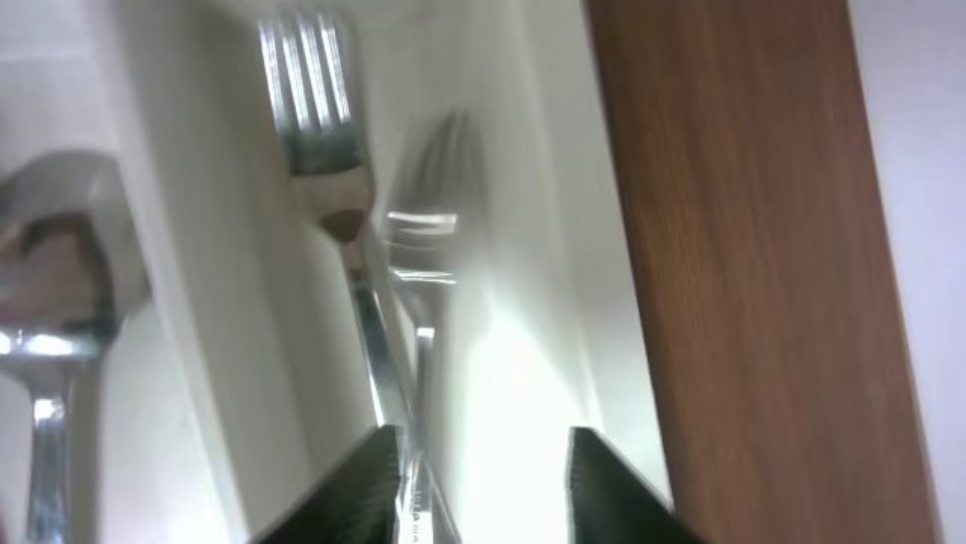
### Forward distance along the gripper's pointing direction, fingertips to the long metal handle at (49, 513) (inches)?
1.0 in

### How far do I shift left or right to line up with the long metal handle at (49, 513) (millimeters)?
Left: 124 mm

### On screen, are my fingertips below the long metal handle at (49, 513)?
No

